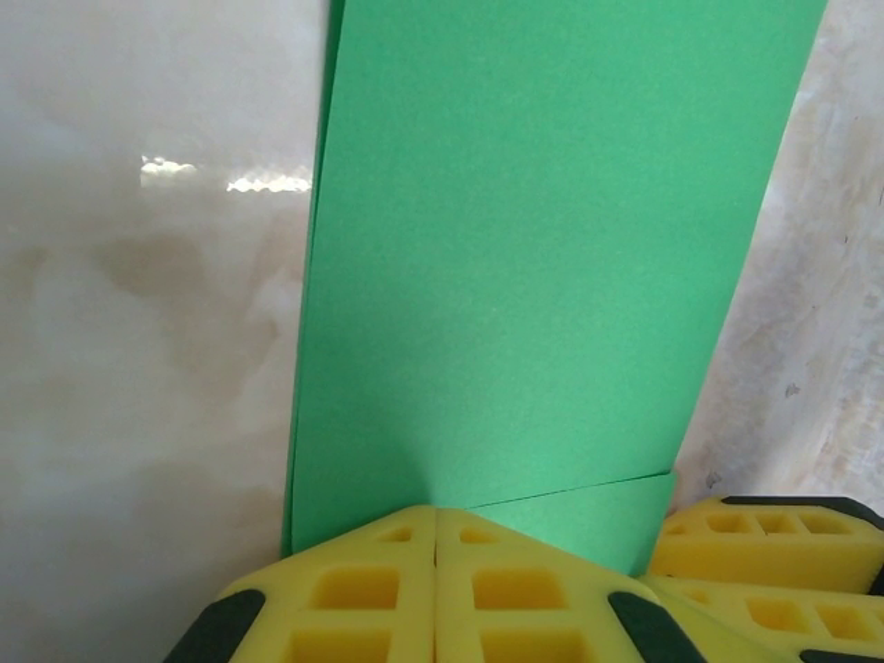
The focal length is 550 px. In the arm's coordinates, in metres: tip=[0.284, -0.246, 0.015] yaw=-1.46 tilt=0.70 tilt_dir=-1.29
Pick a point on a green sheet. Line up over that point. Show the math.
Green sheet: at (539, 199)
Spot straight below the gripper: (429, 527)
Offset right in the picture ≈ 0.023 m
Offset up in the picture ≈ 0.055 m
Picture right, in the arm's axes = (cos(yaw), sin(yaw)) = (cos(-1.46), sin(-1.46)) = (0.111, -0.994)
Picture up, in the arm's axes = (-sin(yaw), cos(yaw)) = (0.994, 0.111)
Move = offset right × picture right + offset up × picture up = 0.023 × (0.111, -0.994) + 0.055 × (0.994, 0.111) = (0.057, -0.017) m
Target = tip + move = (0.284, -0.246) + (0.057, -0.017) = (0.341, -0.263) m
Length of the move = √(0.057² + (-0.017)²) = 0.059 m
Already lined up (within 0.02 m)? 0.059 ≥ 0.02, so no
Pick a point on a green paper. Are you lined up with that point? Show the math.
Green paper: at (605, 524)
Spot straight below the gripper: (429, 527)
Offset right in the picture ≈ 0.053 m
Offset up in the picture ≈ -0.025 m
Picture right, in the arm's axes = (cos(yaw), sin(yaw)) = (cos(-1.46), sin(-1.46)) = (0.111, -0.994)
Picture up, in the arm's axes = (-sin(yaw), cos(yaw)) = (0.994, 0.111)
Move = offset right × picture right + offset up × picture up = 0.053 × (0.111, -0.994) + (-0.025) × (0.994, 0.111) = (-0.019, -0.055) m
Target = tip + move = (0.284, -0.246) + (-0.019, -0.055) = (0.265, -0.301) m
Length of the move = √((-0.019)² + (-0.055)²) = 0.058 m
Lined up (within 0.02 m)? 0.058 ≥ 0.02, so no
